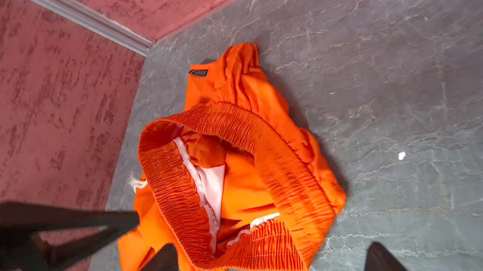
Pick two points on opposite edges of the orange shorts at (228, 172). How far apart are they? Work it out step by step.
Physical size ≈ 25.7 cm
Endpoints: (221, 56), (235, 269)
Size in the image = sqrt((235 - 221)^2 + (269 - 56)^2) = 213 px
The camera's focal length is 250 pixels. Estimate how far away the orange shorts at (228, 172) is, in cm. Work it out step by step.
Depth = focal length * physical size / size in the image = 250 * 25.7 / 213 = 30.2 cm
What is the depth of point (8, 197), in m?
0.527
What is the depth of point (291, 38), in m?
0.356
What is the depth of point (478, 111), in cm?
19.9
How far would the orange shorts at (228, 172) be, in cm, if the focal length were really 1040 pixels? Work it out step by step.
Depth = focal length * physical size / size in the image = 1040 * 25.7 / 213 = 125.5 cm
